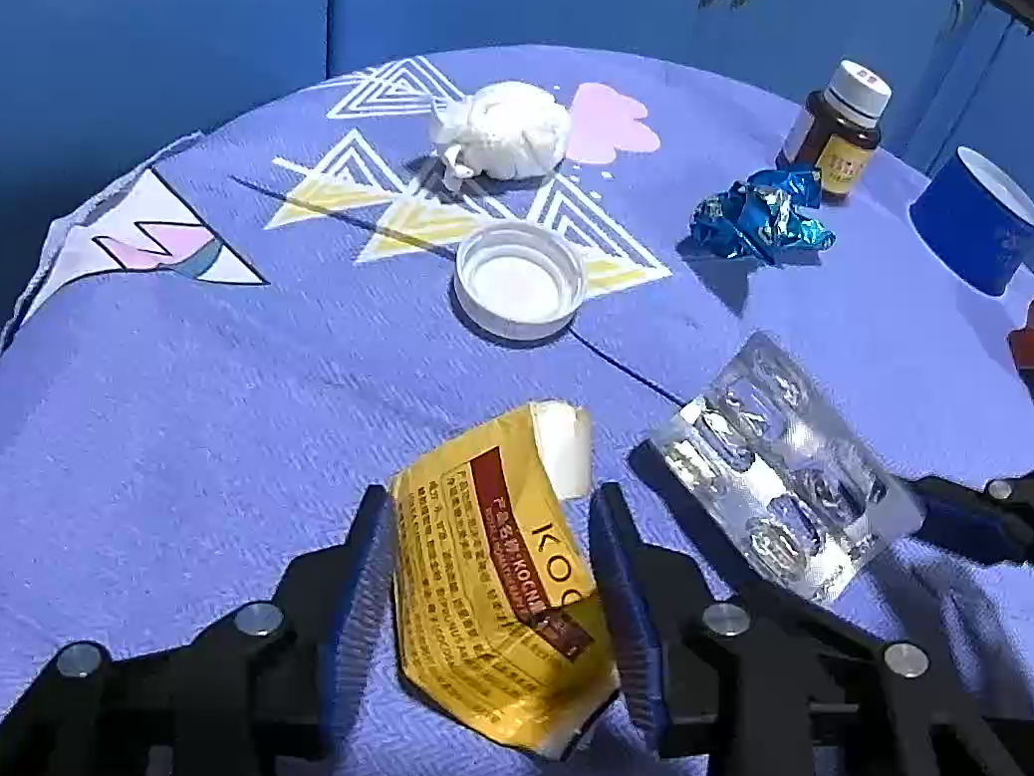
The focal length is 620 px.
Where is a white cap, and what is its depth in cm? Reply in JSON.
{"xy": [520, 281], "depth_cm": 18.7}
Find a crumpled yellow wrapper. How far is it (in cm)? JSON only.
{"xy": [495, 568], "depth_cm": 10.8}
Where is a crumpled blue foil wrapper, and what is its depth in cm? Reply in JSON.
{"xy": [759, 216], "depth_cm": 20.3}
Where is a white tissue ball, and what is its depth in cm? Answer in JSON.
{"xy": [505, 129], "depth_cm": 20.8}
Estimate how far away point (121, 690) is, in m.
0.064
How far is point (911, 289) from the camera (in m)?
0.246
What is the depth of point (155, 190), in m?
0.195
